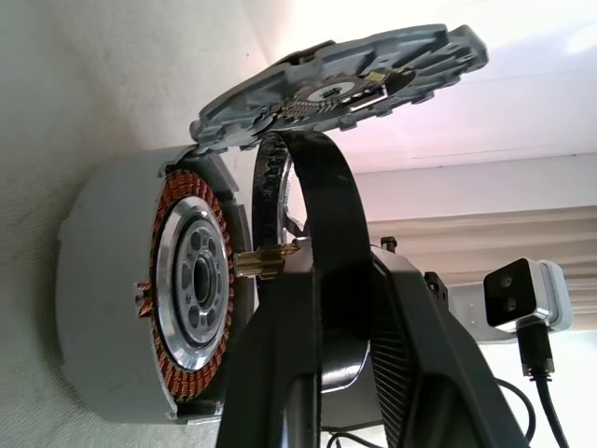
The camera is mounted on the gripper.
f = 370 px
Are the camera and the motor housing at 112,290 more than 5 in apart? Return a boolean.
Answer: False
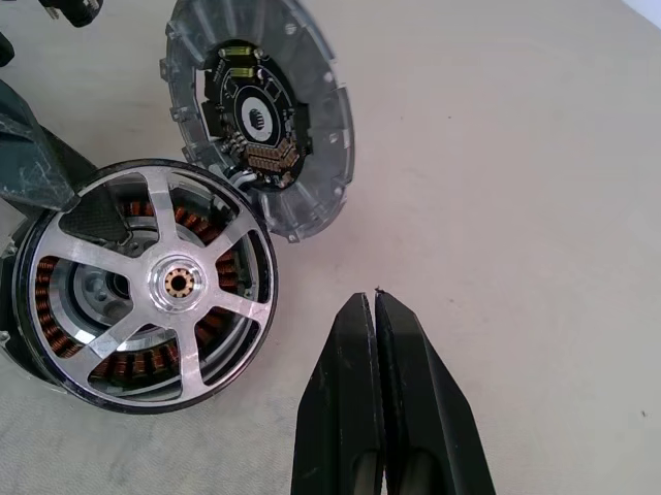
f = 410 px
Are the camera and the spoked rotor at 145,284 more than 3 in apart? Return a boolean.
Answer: True
